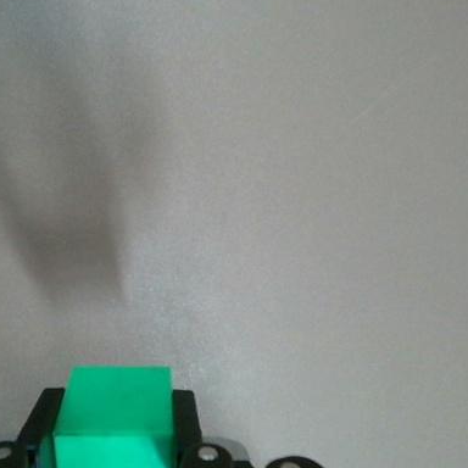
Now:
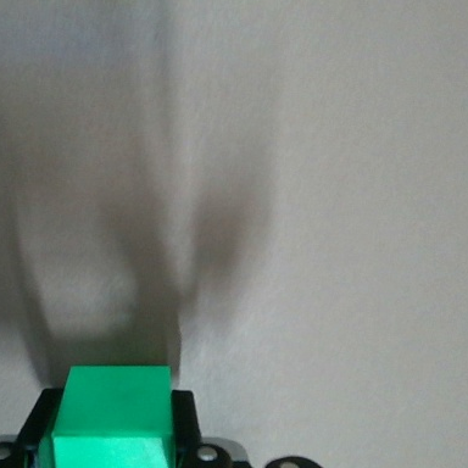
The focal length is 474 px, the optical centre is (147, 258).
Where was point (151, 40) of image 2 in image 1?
[126, 334]
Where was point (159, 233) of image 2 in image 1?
hidden
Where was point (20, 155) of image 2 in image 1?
hidden
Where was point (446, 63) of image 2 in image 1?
[285, 314]
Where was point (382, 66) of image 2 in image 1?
[251, 322]
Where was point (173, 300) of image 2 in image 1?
hidden
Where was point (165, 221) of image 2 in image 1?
hidden
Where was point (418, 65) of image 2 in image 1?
[270, 317]
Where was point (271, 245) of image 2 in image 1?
[213, 415]
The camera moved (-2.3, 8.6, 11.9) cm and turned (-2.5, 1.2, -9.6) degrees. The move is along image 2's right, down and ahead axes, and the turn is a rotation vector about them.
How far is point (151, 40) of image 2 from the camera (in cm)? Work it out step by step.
In image 1: (126, 334)
Lens distortion: small
With the camera's turn undone = (126, 334) rotated by (2.5, -1.2, 9.6) degrees = (106, 308)
Parallax in y = 308 - 40 = 268 px
Pixels from centre = 308 - 258 = 50 px
Depth = (focal length * move down - pixels from centre * move ahead) / parallax = (474 * 8.6 - 50 * 11.9) / 268 = (4076.4 - 595) / 268 = 3481.4 / 268 = 13.0 cm
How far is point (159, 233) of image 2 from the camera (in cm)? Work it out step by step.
In image 1: hidden, so can't triangulate
Depth by eye: about 15.0 cm
